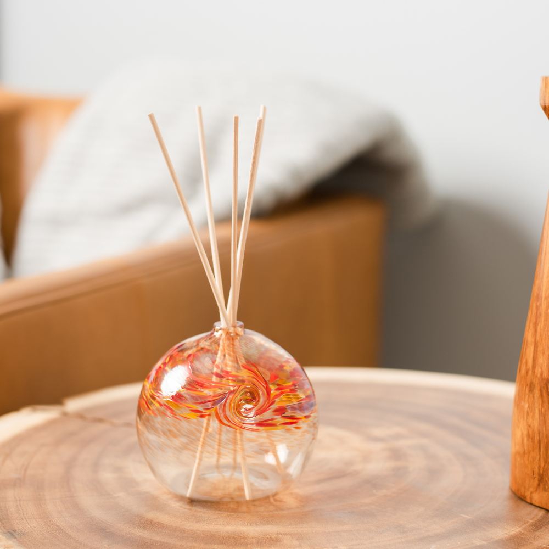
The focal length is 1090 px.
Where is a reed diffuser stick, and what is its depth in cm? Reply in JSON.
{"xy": [208, 205], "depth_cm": 59.8}
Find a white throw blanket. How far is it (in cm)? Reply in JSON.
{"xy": [138, 185], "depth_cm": 122.8}
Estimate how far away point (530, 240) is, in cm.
127.5
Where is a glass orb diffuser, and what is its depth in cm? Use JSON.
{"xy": [226, 416], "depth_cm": 58.5}
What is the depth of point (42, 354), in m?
0.819
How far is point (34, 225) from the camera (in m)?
1.294
